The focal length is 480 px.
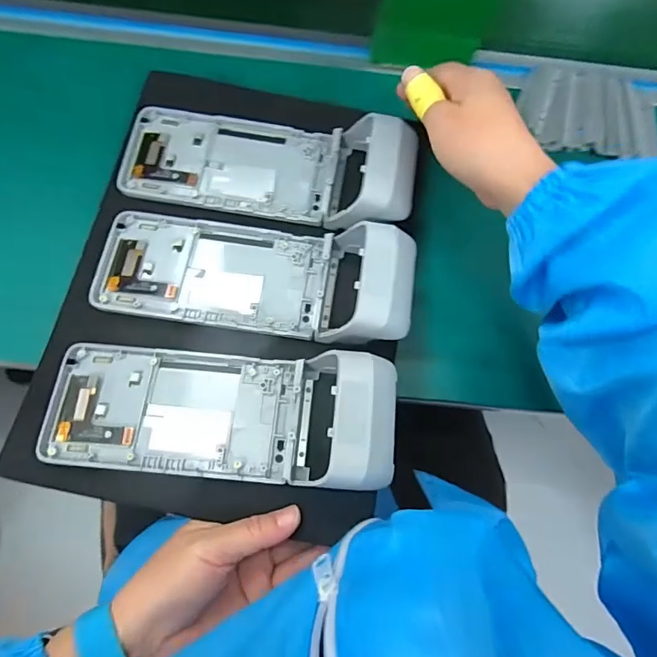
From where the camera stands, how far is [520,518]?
525mm

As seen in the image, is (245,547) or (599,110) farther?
(599,110)

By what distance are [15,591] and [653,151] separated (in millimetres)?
1313

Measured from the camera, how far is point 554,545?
1.640ft

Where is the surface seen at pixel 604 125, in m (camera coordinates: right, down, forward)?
(0.243, -0.179, 0.421)

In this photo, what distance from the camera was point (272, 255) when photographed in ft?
1.184

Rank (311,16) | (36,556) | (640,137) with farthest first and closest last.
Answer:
(36,556)
(311,16)
(640,137)

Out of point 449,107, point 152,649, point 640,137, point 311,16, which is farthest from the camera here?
point 311,16

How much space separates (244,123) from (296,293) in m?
0.159

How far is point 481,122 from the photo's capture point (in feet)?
0.941

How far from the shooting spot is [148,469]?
0.302 m

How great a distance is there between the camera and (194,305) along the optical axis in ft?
1.134

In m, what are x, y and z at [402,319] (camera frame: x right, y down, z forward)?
(0.049, -0.006, 0.313)

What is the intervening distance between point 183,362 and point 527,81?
396mm

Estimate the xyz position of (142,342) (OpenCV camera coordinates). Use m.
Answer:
(-0.130, 0.010, 0.336)

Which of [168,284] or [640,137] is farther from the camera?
[640,137]

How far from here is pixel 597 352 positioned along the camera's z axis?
262mm

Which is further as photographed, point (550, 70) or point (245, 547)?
point (550, 70)

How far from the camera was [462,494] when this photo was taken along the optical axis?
1.340 feet

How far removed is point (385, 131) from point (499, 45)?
854 millimetres

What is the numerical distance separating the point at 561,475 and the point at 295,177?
0.411 meters

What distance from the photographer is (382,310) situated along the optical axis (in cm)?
30.5

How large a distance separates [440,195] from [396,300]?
0.498 ft
